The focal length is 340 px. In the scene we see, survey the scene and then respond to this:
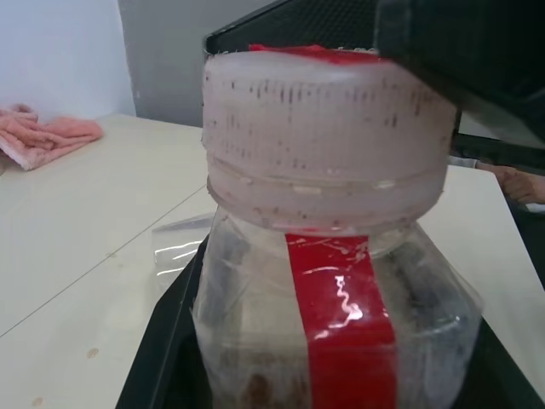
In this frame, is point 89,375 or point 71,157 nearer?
point 89,375

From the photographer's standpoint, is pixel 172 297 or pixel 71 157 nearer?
pixel 172 297

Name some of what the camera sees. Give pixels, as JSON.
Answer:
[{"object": "red strip", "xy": [341, 332]}]

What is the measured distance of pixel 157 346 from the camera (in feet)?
0.19

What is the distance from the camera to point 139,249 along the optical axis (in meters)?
0.35

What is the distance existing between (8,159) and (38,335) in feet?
1.27

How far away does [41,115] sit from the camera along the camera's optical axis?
0.62 m

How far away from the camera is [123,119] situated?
78.0 centimetres

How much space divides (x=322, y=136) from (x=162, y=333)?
0.152ft

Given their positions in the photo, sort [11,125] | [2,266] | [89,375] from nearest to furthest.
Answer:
[89,375] → [2,266] → [11,125]

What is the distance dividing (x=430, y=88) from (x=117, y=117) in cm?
84.5

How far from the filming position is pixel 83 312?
0.900ft

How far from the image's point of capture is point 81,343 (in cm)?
24.9

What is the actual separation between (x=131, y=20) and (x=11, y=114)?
37.0 centimetres

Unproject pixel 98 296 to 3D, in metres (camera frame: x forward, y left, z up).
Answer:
(0.290, 0.152, -0.078)

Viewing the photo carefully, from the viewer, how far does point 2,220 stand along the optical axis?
384mm

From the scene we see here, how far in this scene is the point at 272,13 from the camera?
0.07m

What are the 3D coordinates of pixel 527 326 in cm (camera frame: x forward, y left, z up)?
(27.0, -20.7, -9.8)
